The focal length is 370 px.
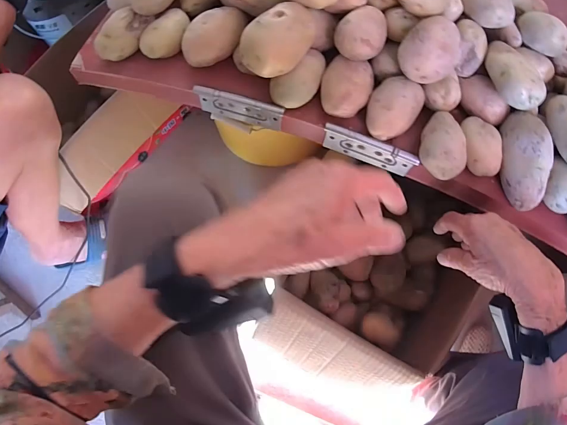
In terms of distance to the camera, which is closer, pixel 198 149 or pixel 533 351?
pixel 533 351

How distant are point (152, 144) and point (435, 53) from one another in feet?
2.123

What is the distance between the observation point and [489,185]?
0.374 meters

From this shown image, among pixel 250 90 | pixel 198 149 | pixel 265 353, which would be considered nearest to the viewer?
pixel 250 90

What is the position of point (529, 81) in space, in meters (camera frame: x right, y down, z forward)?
(0.251, -0.145, 0.303)

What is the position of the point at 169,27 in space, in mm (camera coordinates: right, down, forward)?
(-127, -215, 369)

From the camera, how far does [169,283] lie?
7.90 inches

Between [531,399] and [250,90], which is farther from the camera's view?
[250,90]

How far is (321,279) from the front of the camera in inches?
24.19

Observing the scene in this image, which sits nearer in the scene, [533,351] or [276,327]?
[533,351]

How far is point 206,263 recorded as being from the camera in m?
0.199

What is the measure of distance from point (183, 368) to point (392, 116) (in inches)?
12.09

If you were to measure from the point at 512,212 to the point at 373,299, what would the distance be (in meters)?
0.345

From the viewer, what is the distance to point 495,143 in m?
0.343

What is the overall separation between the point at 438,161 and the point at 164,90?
0.308m

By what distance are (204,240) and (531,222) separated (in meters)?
0.389

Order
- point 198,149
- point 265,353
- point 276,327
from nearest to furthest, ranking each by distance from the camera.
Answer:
point 276,327, point 265,353, point 198,149

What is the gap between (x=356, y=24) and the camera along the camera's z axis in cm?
32.3

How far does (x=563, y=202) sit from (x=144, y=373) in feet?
1.470

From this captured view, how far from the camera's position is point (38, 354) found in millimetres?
184

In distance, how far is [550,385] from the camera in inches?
9.02

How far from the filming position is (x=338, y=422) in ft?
2.156

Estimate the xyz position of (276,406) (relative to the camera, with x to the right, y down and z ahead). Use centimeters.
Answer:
(-1.3, 38.0, 65.7)
